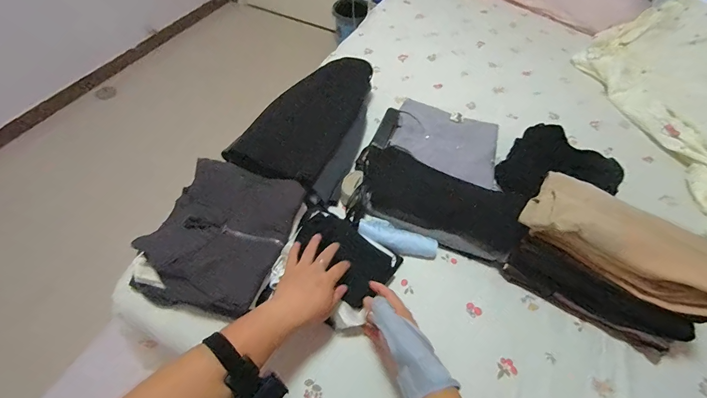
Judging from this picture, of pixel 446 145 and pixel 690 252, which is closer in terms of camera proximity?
pixel 690 252

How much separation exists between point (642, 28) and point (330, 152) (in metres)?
1.23

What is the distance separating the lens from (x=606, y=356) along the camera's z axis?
0.59 meters

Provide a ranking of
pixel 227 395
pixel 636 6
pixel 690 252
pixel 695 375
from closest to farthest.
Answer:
1. pixel 227 395
2. pixel 690 252
3. pixel 695 375
4. pixel 636 6

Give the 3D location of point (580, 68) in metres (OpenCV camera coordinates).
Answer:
(0.732, -0.422, 1.078)

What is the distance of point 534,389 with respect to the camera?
55.3 cm

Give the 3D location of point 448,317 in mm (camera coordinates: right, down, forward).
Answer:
(180, 224, 631)

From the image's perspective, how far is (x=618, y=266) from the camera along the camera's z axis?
0.54 m

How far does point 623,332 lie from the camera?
605 millimetres

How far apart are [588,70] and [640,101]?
180 mm

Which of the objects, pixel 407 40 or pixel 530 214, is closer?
pixel 530 214

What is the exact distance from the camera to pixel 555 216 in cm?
54.4

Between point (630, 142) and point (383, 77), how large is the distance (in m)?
0.70

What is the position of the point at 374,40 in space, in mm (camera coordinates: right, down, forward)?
(70, -524, 1105)

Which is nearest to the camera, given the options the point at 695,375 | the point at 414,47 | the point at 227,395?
the point at 227,395

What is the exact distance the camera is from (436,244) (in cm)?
65.0

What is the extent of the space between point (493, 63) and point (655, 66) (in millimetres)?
536

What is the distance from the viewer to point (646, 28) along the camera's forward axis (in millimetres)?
1139

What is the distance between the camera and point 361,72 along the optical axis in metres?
0.85

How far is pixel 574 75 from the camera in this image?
1.06m

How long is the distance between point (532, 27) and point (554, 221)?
0.99 m

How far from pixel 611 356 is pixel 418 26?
106.1cm
